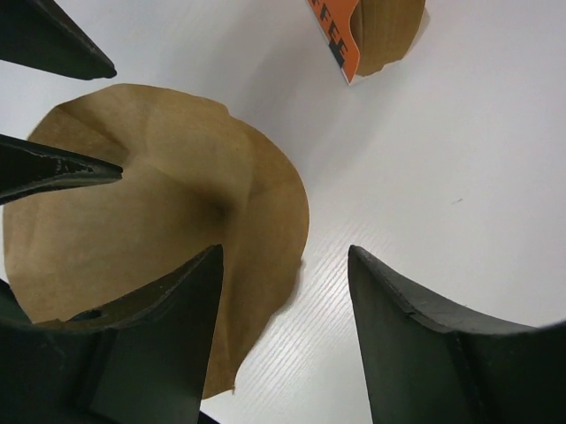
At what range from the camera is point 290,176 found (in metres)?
0.134

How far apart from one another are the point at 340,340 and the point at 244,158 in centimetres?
25.4

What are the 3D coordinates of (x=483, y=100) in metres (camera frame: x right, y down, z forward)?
(0.182, -0.106, 0.317)

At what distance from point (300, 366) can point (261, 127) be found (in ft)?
0.763

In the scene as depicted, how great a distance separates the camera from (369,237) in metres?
0.328

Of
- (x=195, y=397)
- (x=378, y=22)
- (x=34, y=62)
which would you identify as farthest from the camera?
(x=378, y=22)

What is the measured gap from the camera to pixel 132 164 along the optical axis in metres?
0.150

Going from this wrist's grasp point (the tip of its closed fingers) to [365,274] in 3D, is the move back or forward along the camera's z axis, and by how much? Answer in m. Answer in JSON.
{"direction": "back", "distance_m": 0.035}

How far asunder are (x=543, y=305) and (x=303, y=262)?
9.30 inches

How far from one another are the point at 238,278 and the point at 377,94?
0.247 metres

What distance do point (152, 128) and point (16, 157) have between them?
5.0 cm

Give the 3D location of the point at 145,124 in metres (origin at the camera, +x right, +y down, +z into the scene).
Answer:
(-0.054, -0.035, 0.132)

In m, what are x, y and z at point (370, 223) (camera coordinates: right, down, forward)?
(0.078, 0.008, 0.327)

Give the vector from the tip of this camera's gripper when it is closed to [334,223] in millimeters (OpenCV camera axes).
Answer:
(46, -8, 177)

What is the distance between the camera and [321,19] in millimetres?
299

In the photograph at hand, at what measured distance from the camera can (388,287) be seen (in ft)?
0.312

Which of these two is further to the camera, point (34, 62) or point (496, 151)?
point (496, 151)

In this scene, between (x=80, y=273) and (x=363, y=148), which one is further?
(x=363, y=148)

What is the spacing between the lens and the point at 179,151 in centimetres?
14.5

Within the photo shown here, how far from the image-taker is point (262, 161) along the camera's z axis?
5.41 inches

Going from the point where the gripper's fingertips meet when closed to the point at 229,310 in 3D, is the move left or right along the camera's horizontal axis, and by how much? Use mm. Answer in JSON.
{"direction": "left", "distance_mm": 22}

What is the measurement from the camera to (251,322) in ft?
0.417

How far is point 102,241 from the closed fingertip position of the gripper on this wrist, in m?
0.080

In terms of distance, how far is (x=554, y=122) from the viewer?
318mm

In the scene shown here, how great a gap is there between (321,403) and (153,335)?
1.044 ft

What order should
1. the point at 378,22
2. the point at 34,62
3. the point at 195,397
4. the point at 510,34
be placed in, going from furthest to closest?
the point at 510,34 → the point at 378,22 → the point at 34,62 → the point at 195,397
